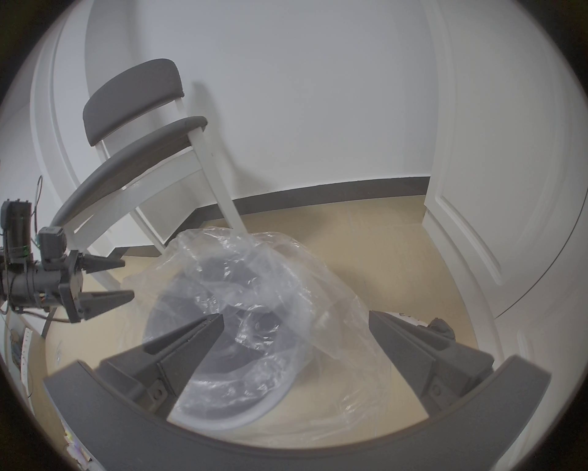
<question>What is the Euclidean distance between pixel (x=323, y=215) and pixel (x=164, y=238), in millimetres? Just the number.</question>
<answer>729</answer>
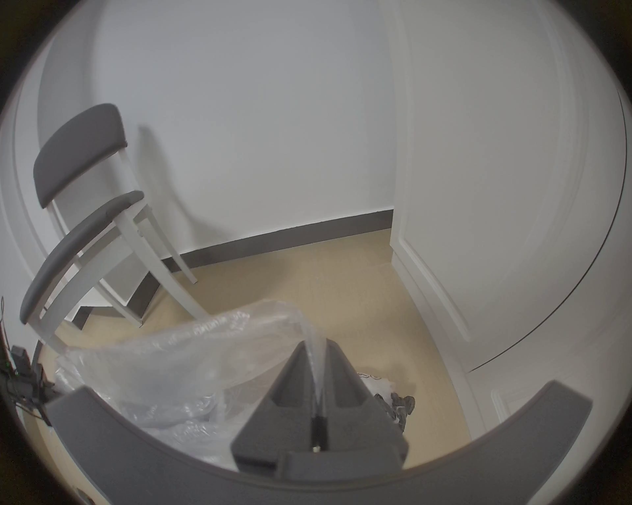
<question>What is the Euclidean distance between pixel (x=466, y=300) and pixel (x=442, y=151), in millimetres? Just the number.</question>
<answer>243</answer>
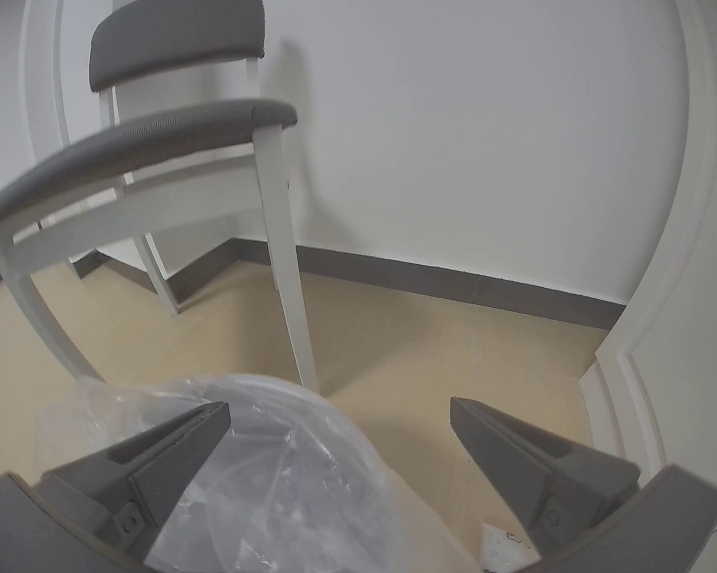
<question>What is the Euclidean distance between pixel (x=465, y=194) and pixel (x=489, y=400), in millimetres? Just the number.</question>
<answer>428</answer>
